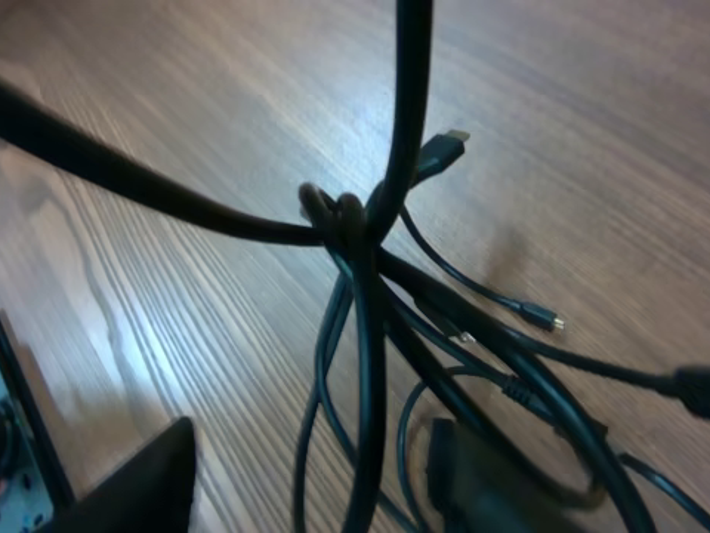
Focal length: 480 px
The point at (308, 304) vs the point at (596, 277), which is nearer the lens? The point at (596, 277), it seems.
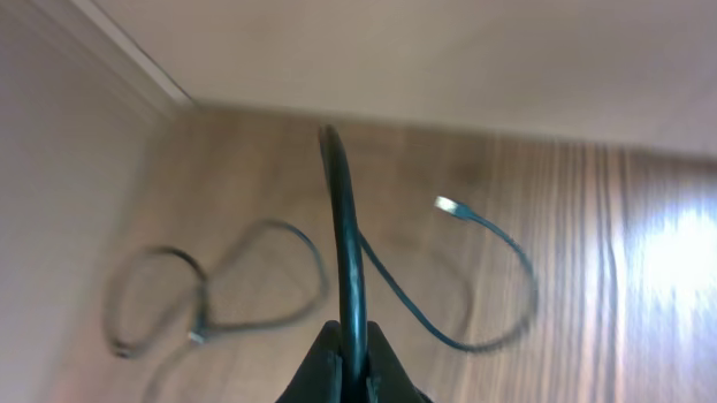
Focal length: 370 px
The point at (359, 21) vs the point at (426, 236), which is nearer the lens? The point at (359, 21), it seems.
